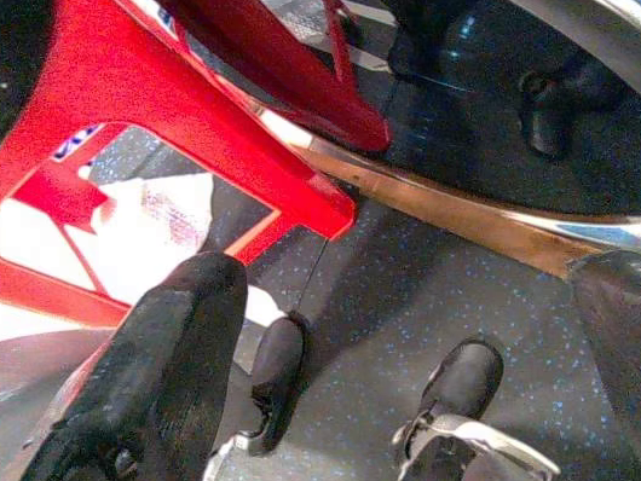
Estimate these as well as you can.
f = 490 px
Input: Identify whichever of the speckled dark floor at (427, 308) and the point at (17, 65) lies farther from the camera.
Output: The speckled dark floor at (427, 308)
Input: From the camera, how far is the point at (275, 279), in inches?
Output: Approx. 29.3 inches
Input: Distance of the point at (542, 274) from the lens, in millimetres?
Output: Approx. 618 millimetres
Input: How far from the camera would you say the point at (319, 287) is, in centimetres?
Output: Approx. 71.5 centimetres
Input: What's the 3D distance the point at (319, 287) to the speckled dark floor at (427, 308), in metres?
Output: Approx. 0.159 metres
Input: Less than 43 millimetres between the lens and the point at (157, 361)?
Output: No
